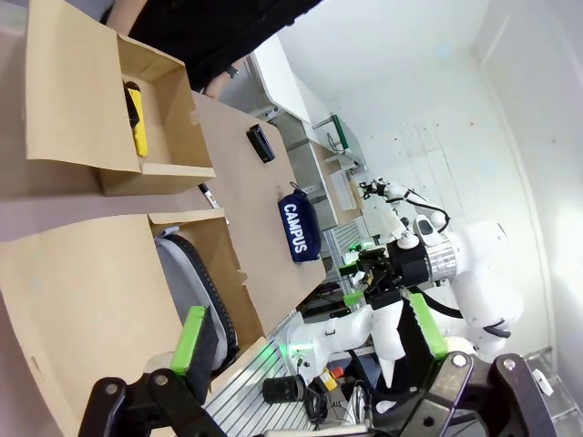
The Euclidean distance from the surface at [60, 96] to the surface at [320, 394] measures 114.5 centimetres.
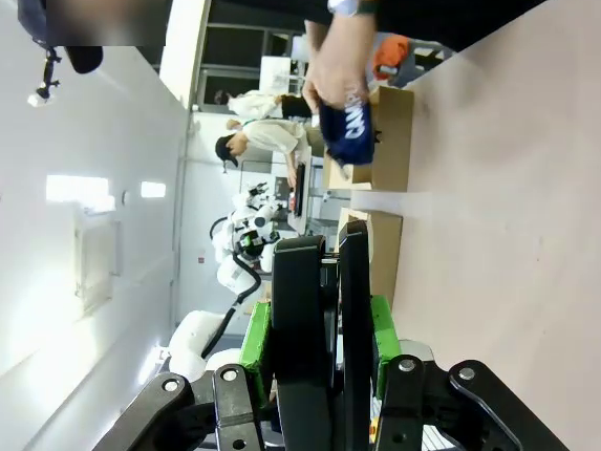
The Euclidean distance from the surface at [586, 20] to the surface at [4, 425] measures 316.4 centimetres.
